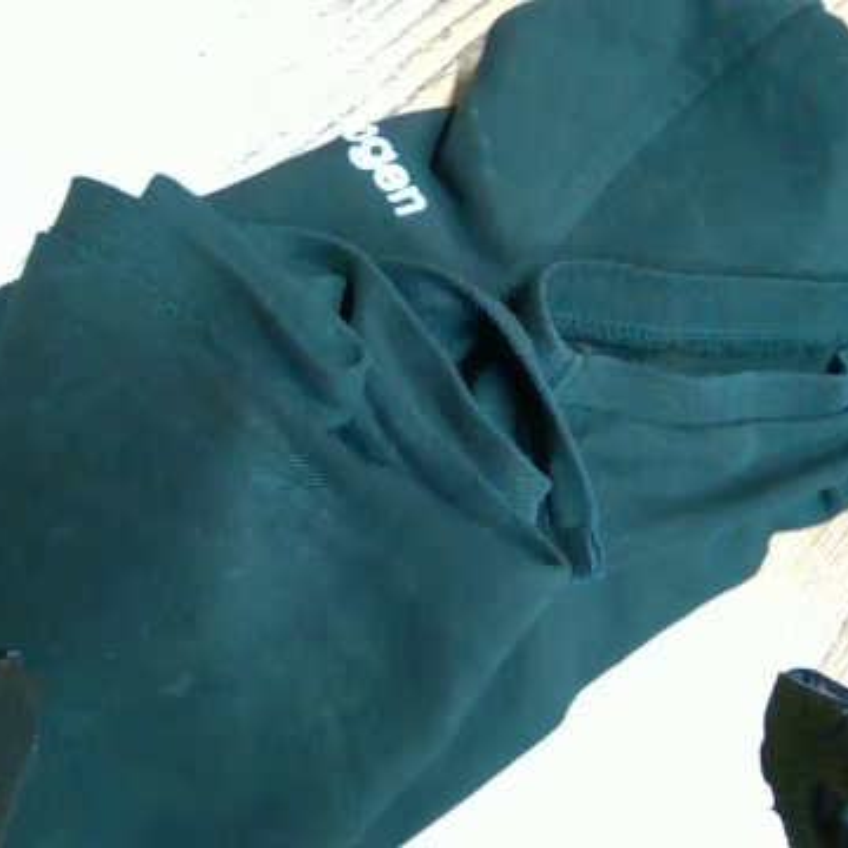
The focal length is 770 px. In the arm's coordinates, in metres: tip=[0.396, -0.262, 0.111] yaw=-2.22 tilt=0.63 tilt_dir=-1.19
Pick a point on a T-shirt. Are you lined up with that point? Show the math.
T-shirt: at (380, 420)
Spot straight below the gripper: (268, 599)
Gap right in the image ≈ 0.024 m
Gap up in the image ≈ 0.042 m
Image right, in the arm's axes = (cos(yaw), sin(yaw)) = (cos(-2.22), sin(-2.22)) = (-0.605, -0.797)
Image up, in the arm's axes = (-sin(yaw), cos(yaw)) = (0.797, -0.605)
Move = gap right × image right + gap up × image up = 0.024 × (-0.605, -0.797) + 0.042 × (0.797, -0.605) = (0.019, -0.045) m
Goal = tip + move = (0.396, -0.262) + (0.019, -0.045) = (0.415, -0.307) m
Length of the move = √(0.019² + (-0.045)²) = 0.049 m
Lined up (within 0.02 m)? 0.049 ≥ 0.02, so no
